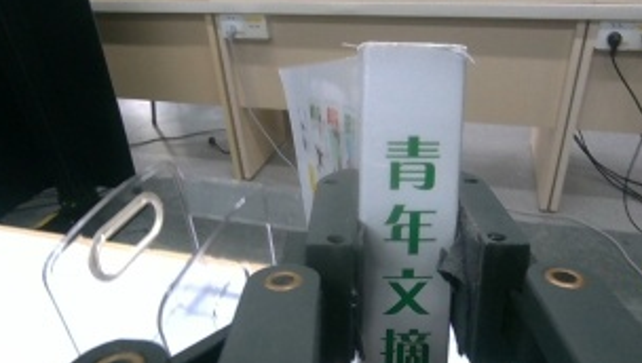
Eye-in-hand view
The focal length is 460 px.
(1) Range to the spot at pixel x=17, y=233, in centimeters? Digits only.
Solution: 58
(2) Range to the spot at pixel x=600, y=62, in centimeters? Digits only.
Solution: 127
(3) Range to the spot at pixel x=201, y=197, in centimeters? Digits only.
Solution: 41
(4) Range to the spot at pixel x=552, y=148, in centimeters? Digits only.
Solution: 147
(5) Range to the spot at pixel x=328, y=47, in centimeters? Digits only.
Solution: 150
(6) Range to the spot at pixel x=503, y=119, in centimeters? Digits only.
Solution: 146
